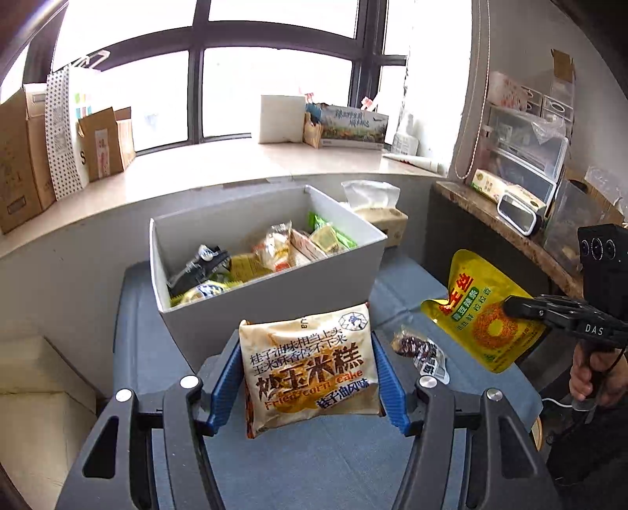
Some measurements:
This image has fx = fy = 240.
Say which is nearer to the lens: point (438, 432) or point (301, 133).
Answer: point (438, 432)
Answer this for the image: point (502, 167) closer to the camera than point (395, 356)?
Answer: no
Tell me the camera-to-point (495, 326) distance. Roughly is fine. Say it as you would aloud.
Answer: one hundred seventy millimetres
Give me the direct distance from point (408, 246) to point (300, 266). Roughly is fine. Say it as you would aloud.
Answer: six hundred forty-eight millimetres
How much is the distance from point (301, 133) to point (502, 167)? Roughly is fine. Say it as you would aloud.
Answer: seven hundred fifty-nine millimetres
